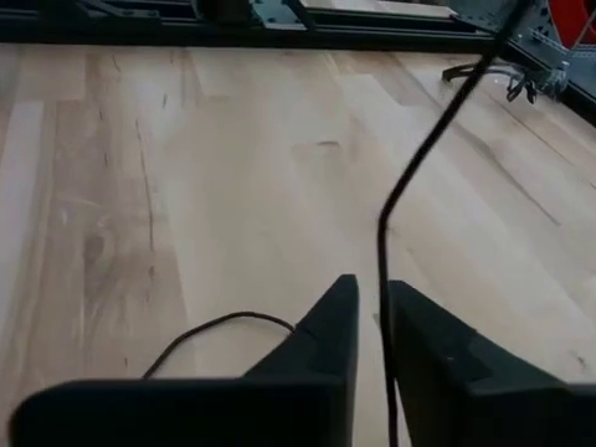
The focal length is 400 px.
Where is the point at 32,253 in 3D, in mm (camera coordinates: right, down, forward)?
(-133, 15, 214)

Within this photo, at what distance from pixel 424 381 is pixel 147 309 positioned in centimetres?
16.0

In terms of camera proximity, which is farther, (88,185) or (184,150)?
(184,150)

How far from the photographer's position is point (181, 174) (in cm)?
27.1

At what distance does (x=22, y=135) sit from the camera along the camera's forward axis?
278 mm

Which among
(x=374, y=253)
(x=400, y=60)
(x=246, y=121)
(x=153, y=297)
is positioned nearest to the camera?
(x=153, y=297)

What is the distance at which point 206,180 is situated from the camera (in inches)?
10.62

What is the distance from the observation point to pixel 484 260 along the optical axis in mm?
250

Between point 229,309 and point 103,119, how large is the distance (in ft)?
0.61

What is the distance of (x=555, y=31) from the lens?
2512 mm

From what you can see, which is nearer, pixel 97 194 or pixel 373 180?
pixel 97 194

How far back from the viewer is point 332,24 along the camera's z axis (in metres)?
0.48

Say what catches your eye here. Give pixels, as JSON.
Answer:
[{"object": "cord", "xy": [384, 292]}, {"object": "strand", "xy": [433, 138]}]

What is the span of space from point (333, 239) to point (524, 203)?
0.17m

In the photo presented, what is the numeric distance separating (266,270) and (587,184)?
0.30m

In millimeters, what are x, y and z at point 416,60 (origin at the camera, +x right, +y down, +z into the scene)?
(141, -193, 464)

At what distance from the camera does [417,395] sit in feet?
0.25

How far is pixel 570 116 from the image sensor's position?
425 millimetres
